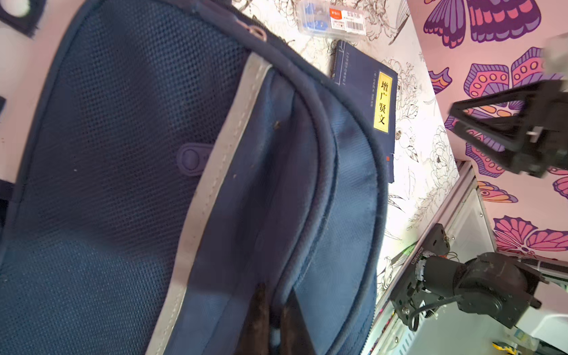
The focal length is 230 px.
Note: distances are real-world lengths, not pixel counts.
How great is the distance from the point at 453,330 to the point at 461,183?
311 mm

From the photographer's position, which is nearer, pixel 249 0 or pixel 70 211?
pixel 70 211

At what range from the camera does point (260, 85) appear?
0.081 metres

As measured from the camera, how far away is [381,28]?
0.414m

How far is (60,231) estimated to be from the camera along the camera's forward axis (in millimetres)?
115

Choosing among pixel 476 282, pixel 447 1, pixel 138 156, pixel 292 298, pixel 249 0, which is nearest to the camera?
pixel 292 298

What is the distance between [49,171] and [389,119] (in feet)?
1.346

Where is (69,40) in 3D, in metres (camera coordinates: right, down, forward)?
(-0.095, -0.057, 0.094)

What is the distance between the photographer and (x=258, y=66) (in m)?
0.079

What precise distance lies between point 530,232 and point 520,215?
4.8cm

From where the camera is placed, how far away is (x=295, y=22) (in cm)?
31.1

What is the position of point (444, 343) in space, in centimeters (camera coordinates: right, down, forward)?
(34.3, 33.0, 51.6)

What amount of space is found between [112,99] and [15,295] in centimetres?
11.4

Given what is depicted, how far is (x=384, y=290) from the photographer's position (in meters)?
0.416

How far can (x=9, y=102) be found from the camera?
0.116 meters

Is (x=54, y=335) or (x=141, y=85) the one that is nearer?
(x=141, y=85)

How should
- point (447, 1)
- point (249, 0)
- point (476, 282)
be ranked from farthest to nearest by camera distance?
point (447, 1) > point (476, 282) > point (249, 0)

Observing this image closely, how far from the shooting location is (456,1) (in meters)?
0.452

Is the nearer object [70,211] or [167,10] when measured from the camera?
[167,10]

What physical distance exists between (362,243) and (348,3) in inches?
15.83

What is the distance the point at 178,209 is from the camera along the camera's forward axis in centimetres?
11.1

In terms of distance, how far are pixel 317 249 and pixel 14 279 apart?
0.523ft

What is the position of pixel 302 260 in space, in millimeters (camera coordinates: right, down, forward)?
(6, 27, 81)
